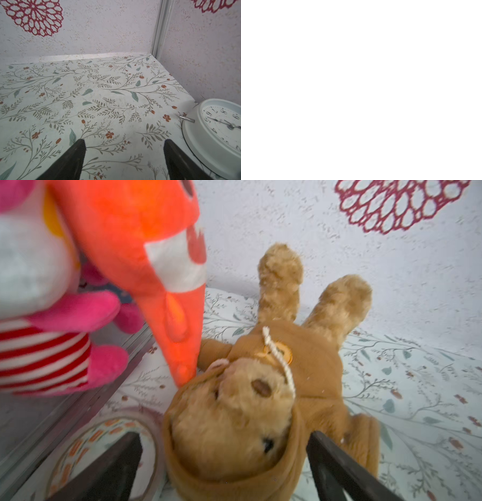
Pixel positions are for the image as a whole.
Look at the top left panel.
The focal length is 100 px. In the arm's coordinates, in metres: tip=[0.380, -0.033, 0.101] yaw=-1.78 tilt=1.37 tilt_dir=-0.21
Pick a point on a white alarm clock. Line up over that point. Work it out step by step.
White alarm clock: at (231, 129)
Where the gripper would land: (124, 175)
Offset right in the picture ≈ 0.170 m
Offset up in the picture ≈ 0.046 m
Picture right, in the arm's axes = (cos(yaw), sin(yaw)) = (cos(-1.78), sin(-1.78)) = (-0.208, -0.978)
Picture up, in the arm's axes = (-sin(yaw), cos(yaw)) = (0.978, -0.208)
Move = offset right × picture right + offset up × picture up = 0.170 × (-0.208, -0.978) + 0.046 × (0.978, -0.208) = (0.010, -0.176) m
Target = tip + move = (0.380, -0.033) + (0.010, -0.176) = (0.390, -0.209) m
Length of the move = √(0.010² + (-0.176)²) = 0.176 m
Lined up already (within 0.02 m)? 0.176 ≥ 0.02, so no
